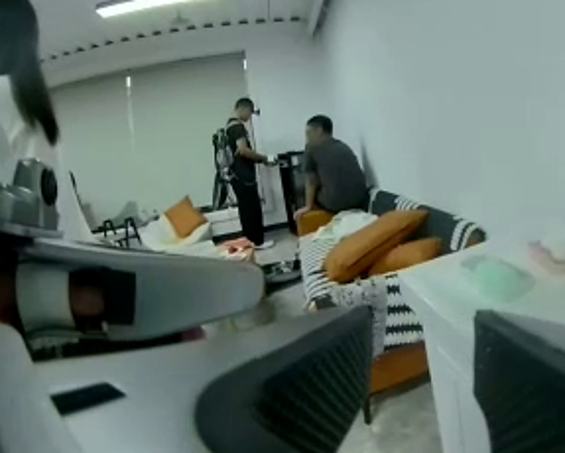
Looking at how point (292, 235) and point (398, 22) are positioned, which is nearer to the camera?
point (398, 22)

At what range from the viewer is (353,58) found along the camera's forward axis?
7.160 feet

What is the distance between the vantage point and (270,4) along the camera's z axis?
3.18m

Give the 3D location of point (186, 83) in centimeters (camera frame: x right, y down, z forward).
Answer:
(-139.7, -180.0, 394.8)

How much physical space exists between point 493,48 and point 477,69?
11.2 cm

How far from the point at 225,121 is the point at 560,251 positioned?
4.11m

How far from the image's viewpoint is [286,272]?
257.1 cm

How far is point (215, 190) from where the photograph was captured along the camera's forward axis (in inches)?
142.77

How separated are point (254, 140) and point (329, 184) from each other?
196.5cm

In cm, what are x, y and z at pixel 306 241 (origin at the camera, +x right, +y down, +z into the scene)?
(17.3, 11.2, 232.9)

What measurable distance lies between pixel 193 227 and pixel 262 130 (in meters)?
1.47

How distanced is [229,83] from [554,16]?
13.220ft

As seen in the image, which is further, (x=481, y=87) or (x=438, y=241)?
(x=438, y=241)

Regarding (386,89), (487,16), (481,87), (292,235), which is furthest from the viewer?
(292,235)

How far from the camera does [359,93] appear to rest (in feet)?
7.25

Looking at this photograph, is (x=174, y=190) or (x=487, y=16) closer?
(x=487, y=16)

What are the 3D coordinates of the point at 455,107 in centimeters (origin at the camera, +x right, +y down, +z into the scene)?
(63.6, -45.5, 93.4)

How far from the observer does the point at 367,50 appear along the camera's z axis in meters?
1.83

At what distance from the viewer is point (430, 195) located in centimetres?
135.8

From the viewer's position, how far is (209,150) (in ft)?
13.48

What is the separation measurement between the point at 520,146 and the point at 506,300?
587 mm

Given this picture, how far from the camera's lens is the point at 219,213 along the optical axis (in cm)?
398.7

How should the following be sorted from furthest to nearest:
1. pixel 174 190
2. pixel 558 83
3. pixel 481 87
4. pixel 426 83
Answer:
pixel 174 190
pixel 426 83
pixel 481 87
pixel 558 83
